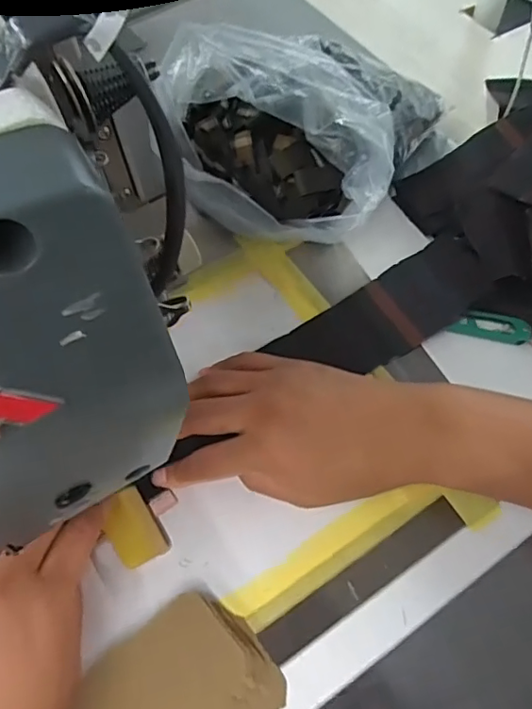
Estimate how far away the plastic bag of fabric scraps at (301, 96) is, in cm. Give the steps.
Endpoints: (161, 106), (443, 106)
Real span ≈ 21.8 cm
Span in the image = 443 - 161 = 282 px
Focal length ≈ 550 px
Depth = focal length × real span / span in the image = 550 × 21.8 / 282 = 42.5 cm
